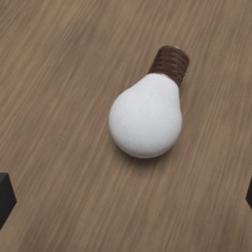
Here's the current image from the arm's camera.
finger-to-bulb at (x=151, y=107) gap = 2.0 inches
